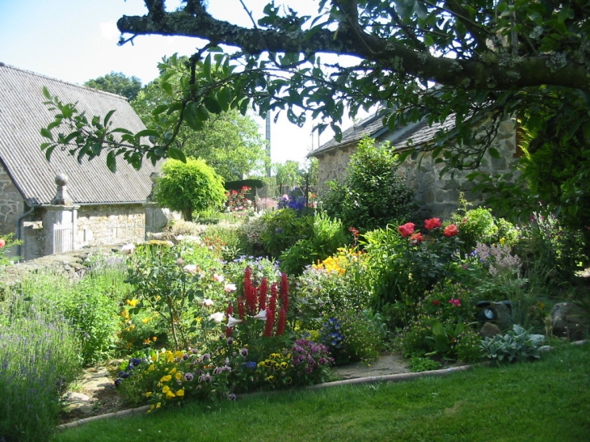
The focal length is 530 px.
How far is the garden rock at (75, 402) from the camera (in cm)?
426.2
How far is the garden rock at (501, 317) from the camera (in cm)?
527.3
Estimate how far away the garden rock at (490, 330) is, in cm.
492.6
